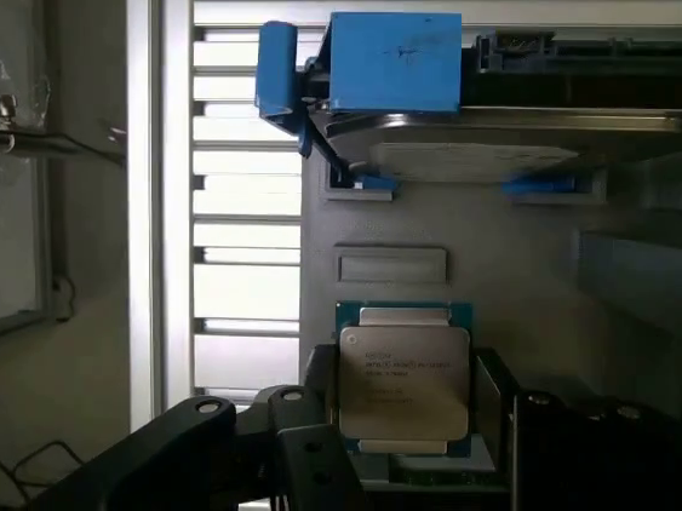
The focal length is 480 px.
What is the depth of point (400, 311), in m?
0.150
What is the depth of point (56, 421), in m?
1.153
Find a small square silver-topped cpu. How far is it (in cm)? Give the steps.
Position in the image: (403, 380)
Opposite edges: (403, 326), (403, 440)
Size in the image = 440 − 326 = 114 px
Actual size ≈ 3.3 cm
Distance = focal length × actual size ÷ size in the image = 480 × 3.3 ÷ 114 = 13.9 cm
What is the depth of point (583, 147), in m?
0.127
